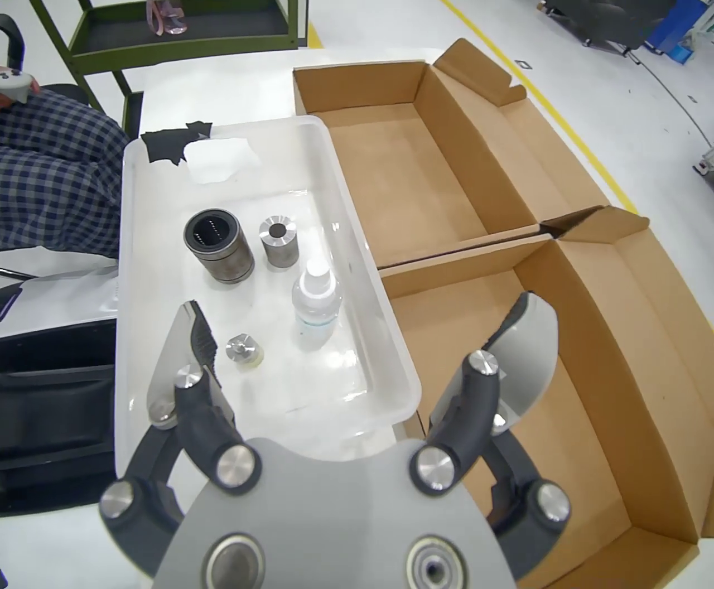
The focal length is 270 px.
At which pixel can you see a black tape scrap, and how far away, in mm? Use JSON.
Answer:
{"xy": [172, 143], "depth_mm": 258}

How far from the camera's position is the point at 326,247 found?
32.9 cm

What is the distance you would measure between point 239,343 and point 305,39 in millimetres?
2060

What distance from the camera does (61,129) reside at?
45.4 cm

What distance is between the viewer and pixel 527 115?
48.0 centimetres

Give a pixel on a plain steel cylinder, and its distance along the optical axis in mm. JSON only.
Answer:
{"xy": [278, 240], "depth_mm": 274}

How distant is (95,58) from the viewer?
656mm

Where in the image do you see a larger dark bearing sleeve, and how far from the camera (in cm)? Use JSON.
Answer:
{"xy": [220, 245], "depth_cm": 24.3}

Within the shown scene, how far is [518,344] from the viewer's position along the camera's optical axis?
0.09 metres

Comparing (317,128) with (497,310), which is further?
(497,310)

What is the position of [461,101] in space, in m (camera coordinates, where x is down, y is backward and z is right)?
(-0.266, -0.373, 0.168)

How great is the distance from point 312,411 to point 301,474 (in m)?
0.23

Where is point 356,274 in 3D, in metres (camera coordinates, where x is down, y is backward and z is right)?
(-0.009, -0.252, 0.008)

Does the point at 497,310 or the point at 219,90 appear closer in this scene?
the point at 497,310

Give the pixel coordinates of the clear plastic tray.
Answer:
(128, 233)

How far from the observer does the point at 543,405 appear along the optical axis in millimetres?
278

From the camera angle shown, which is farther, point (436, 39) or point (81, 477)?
point (436, 39)

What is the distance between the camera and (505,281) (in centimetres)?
33.2

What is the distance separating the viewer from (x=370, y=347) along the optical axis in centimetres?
26.8

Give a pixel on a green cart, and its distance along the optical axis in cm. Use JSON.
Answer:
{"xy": [166, 33], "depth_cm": 78.4}

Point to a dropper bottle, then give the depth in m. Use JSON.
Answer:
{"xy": [317, 302], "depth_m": 0.193}

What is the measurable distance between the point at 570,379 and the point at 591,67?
11.000 ft

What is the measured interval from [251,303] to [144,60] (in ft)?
2.97
